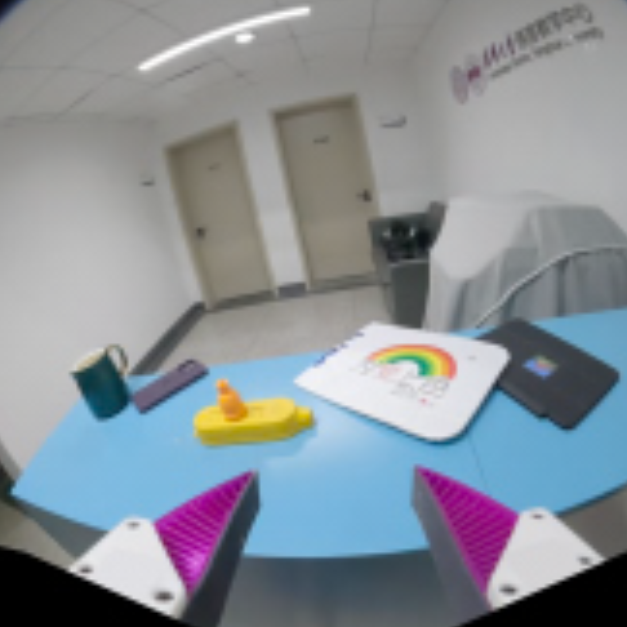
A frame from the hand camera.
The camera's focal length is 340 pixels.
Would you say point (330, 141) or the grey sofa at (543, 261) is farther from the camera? point (330, 141)
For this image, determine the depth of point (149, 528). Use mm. 86
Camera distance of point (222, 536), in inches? 3.6
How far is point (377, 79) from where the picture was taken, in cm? 291.4
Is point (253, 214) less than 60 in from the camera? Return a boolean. false
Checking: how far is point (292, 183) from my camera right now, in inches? 137.9
